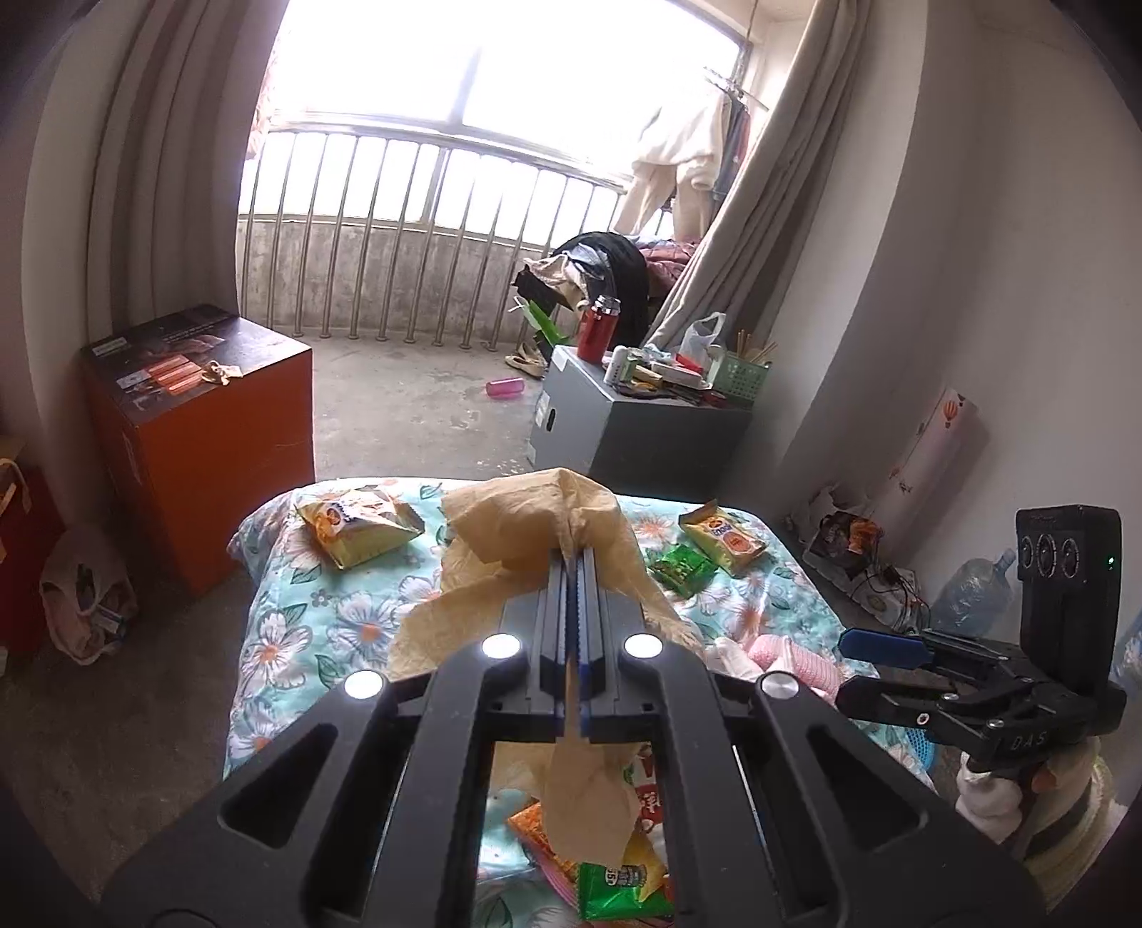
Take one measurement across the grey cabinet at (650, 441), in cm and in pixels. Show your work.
Physical span: about 66.8 cm
Endpoints: (536, 403), (729, 468)
Span in pixels = sqrt((729 - 536)^2 + (468 - 403)^2) = 204 px
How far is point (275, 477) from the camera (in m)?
0.788
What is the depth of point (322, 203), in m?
1.471
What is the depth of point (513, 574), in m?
0.131
